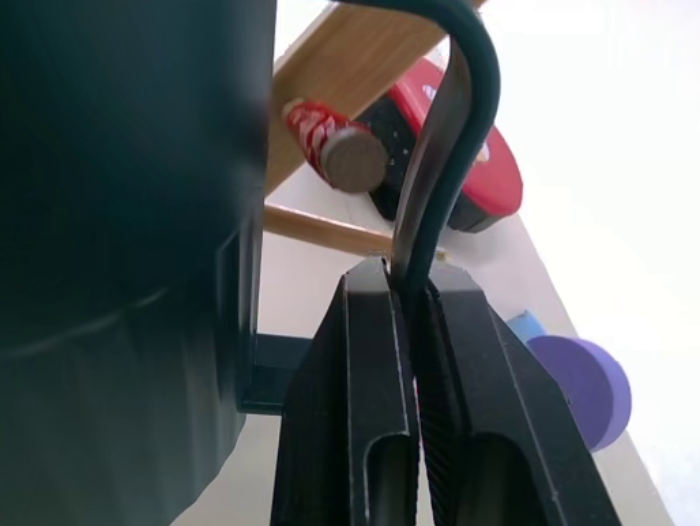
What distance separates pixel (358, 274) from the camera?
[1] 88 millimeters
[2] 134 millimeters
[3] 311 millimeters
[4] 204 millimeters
[1]

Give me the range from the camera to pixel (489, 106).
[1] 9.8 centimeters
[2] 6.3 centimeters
[2]

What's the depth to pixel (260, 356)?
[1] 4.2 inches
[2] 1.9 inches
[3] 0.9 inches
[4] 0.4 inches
[1]

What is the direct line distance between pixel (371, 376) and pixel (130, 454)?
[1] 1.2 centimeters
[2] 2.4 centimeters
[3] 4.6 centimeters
[3]

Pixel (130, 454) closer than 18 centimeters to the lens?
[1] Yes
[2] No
[1]

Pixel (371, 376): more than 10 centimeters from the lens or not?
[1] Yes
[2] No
[2]

